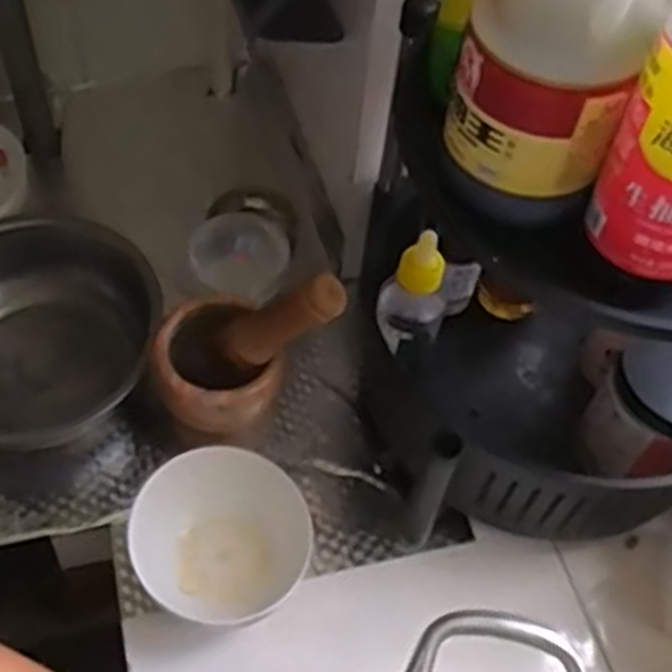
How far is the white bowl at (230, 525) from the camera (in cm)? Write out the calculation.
Endpoints: (126, 535), (313, 535)
Real size: about 13.7 cm
Apparent size = 313 - 126 = 187 px
Focal length: about 870 px
Distance from the camera = focal length * real size / apparent size = 870 * 13.7 / 187 = 63.7 cm
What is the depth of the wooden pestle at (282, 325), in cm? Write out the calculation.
Endpoints: (225, 357), (341, 281)
Real size: about 9.7 cm
Apparent size = sqrt((341 - 225)^2 + (357 - 281)^2) = 139 px
Distance from the camera = focal length * real size / apparent size = 870 * 9.7 / 139 = 60.7 cm
